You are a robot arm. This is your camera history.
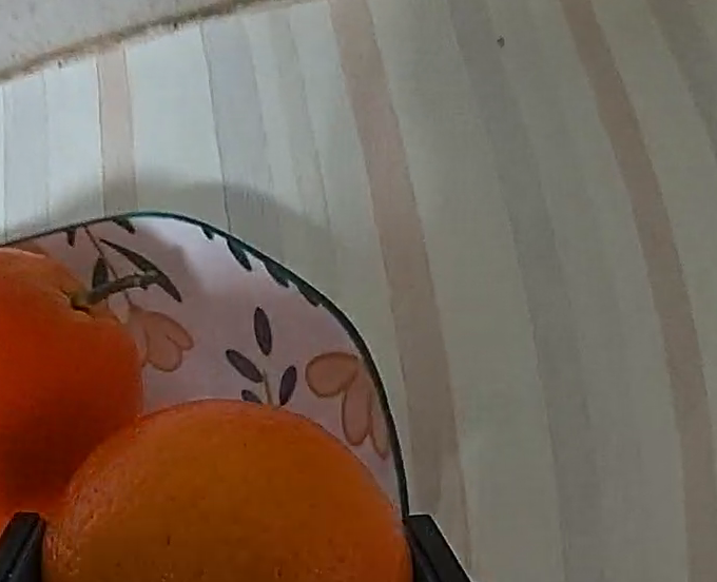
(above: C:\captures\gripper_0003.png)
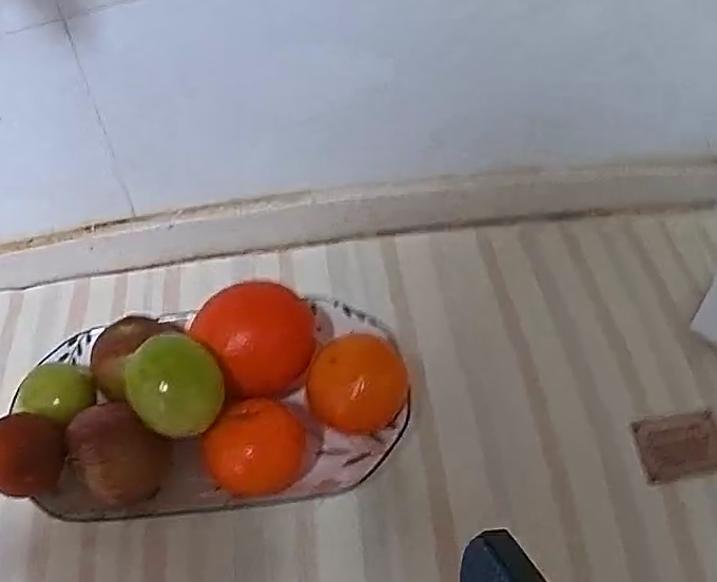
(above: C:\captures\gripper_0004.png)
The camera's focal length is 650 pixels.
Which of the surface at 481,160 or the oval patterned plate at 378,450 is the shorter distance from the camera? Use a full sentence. Weighing the surface at 481,160 against the oval patterned plate at 378,450 for camera distance, the nearer is the oval patterned plate at 378,450.
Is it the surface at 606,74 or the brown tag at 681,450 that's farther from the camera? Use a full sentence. Between the surface at 606,74 and the brown tag at 681,450, the greater distance from the camera belongs to the surface at 606,74.
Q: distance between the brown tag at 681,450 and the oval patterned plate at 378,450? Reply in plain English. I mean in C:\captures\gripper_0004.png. Straight-line distance, the brown tag at 681,450 to the oval patterned plate at 378,450: 219 mm.
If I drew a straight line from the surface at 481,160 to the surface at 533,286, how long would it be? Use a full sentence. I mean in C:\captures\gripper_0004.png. The distance of the surface at 481,160 from the surface at 533,286 is about 110 mm.
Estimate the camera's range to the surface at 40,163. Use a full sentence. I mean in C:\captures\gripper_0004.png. The surface at 40,163 appears at a camera distance of 453 mm.
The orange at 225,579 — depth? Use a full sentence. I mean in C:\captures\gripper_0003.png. The distance from the camera to the orange at 225,579 comes out to 76 mm.
